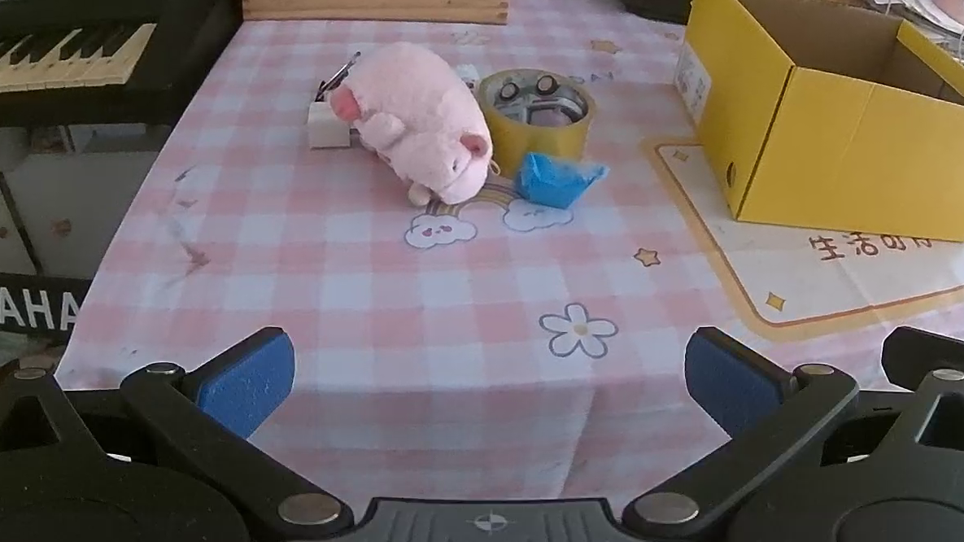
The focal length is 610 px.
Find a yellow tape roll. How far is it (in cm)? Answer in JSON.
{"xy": [536, 121], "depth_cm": 40.6}
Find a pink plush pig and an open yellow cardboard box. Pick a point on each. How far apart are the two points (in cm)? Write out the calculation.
Pink plush pig: pixel (420, 124), depth ≈ 34.9 cm
Open yellow cardboard box: pixel (848, 120), depth ≈ 33.5 cm
Offset in the image plane ≈ 26.6 cm
Depth offset = 34.9 - 33.5 = 1.4 cm
Straight-line distance = √(offset in the image plane² + depth offset²) = √(26.6² + 1.4²) = 26.6 cm
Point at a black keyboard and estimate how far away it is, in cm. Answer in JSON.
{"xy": [6, 38], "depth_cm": 50.5}
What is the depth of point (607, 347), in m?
0.295
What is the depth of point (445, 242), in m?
0.349
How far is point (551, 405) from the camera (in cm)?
28.1
